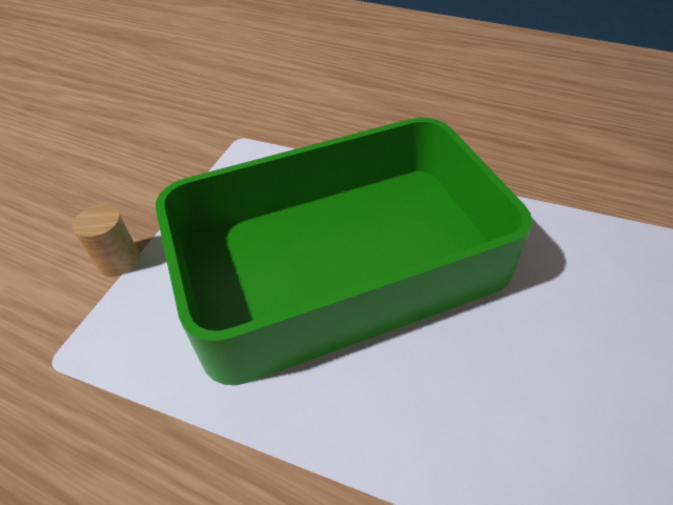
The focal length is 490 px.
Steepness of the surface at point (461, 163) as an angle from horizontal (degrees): 90 degrees
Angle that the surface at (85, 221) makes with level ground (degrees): 0 degrees
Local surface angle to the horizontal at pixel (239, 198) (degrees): 90 degrees
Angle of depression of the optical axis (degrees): 49 degrees
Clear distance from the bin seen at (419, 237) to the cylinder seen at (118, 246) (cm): 2.7 cm
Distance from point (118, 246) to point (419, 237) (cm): 21.3 cm
